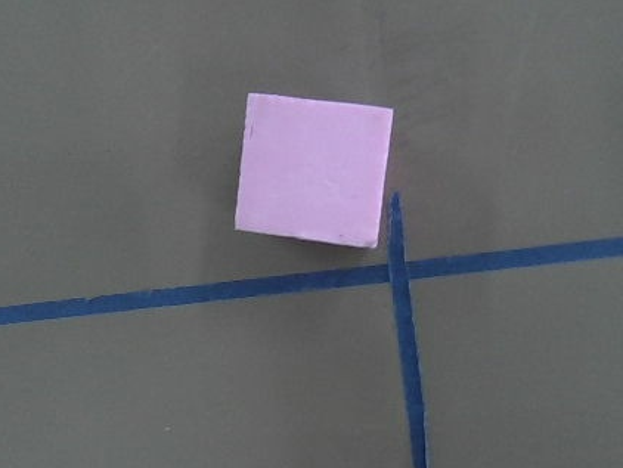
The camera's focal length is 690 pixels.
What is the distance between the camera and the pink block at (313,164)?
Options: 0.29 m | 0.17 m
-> 0.29 m
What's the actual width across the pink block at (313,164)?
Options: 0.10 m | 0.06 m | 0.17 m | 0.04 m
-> 0.06 m
